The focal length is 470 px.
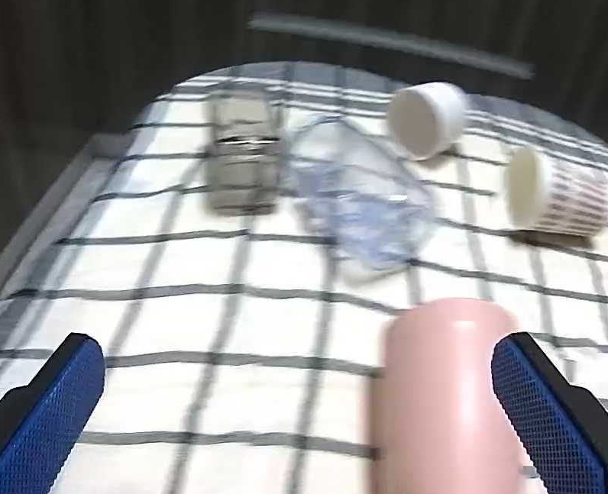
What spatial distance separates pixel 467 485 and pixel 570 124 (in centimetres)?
54.3

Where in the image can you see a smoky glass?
(244, 156)

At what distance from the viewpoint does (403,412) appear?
199 millimetres

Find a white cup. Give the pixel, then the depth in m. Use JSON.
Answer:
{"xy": [426, 117], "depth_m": 0.399}

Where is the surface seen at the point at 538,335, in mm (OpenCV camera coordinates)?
(164, 65, 296)

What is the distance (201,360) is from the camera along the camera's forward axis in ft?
0.852

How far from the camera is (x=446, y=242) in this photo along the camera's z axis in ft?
1.172

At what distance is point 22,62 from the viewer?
702 millimetres

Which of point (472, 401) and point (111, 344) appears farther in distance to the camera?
point (111, 344)

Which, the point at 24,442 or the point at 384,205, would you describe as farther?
the point at 384,205

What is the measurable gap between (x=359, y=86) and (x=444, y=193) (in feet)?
0.667

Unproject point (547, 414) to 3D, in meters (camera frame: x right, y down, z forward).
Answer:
(0.049, 0.035, 0.083)

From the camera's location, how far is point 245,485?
0.210 metres

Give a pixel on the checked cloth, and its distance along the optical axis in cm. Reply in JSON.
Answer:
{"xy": [189, 297], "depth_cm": 29.0}

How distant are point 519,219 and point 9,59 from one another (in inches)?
32.18

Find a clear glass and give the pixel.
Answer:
(361, 198)

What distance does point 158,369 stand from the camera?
0.250m

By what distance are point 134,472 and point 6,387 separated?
0.268 feet

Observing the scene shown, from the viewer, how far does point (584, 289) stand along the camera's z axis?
0.334 meters

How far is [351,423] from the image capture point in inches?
9.53

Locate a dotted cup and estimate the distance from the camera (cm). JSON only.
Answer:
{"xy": [556, 194], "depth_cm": 33.2}

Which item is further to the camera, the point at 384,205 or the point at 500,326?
the point at 384,205

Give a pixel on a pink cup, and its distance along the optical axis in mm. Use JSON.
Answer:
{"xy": [445, 423], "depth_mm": 183}
